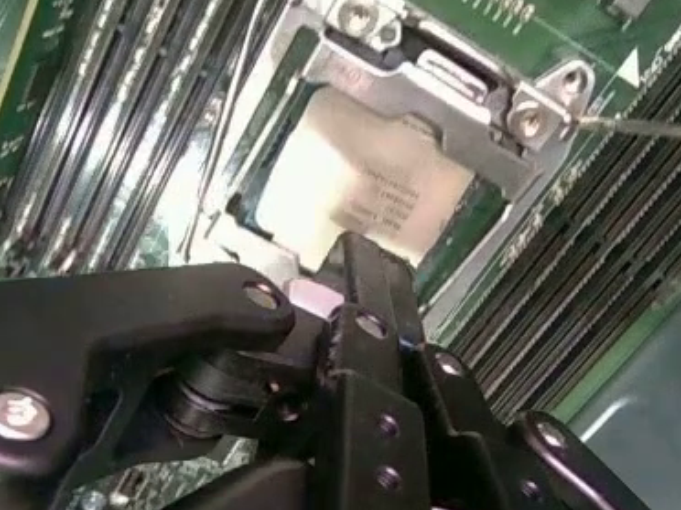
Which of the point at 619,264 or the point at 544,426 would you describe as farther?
the point at 619,264

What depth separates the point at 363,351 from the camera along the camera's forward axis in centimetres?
11.7

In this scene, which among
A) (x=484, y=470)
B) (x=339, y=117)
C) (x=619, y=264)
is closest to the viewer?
(x=484, y=470)

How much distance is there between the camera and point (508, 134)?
176 mm

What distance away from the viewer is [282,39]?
0.169 m

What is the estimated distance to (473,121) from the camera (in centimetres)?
16.4

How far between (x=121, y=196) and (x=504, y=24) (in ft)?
0.329

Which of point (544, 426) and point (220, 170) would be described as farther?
point (220, 170)

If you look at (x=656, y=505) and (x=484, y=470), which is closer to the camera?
(x=484, y=470)

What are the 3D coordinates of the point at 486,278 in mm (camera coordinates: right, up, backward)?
(38, -7, -194)

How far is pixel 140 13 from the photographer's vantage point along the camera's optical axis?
0.166 metres

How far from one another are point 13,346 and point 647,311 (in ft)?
0.562

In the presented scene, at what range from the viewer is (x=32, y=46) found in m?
0.143

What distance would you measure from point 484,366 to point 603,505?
0.095 metres

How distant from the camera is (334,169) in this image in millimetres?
175

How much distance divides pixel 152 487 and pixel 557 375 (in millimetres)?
130

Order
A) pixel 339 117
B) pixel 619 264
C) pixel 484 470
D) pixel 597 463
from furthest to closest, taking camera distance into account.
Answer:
pixel 619 264, pixel 339 117, pixel 597 463, pixel 484 470

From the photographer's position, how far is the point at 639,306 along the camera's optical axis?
19.7 cm

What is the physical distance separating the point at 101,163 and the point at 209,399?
0.301ft

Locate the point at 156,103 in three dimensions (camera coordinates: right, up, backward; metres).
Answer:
(-0.044, 0.036, -0.174)

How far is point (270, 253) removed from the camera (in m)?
0.186

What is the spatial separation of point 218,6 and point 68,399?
0.116 meters

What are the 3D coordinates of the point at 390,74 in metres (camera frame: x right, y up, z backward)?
(0.011, 0.039, -0.160)
